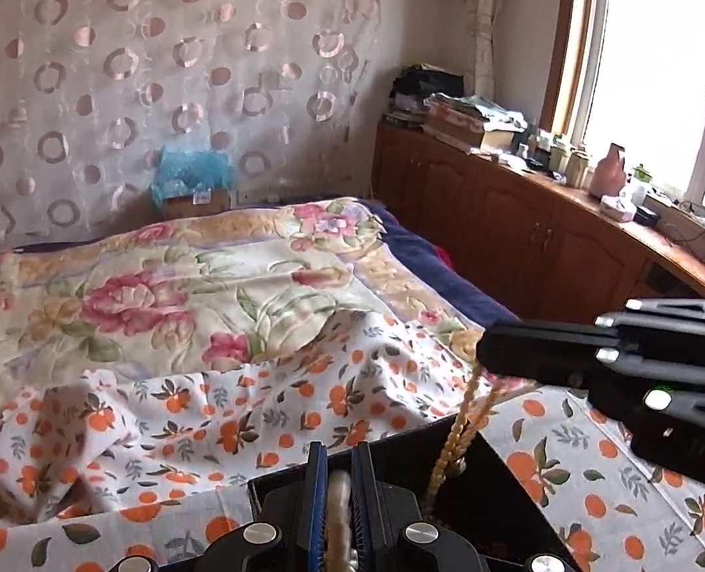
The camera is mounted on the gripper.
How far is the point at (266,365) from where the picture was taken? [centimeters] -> The point at (266,365) sits about 68.9 centimeters away.
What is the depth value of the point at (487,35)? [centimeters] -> That's 167.9 centimeters.
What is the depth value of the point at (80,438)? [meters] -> About 0.405 meters from the camera.
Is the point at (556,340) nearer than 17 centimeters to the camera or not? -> yep
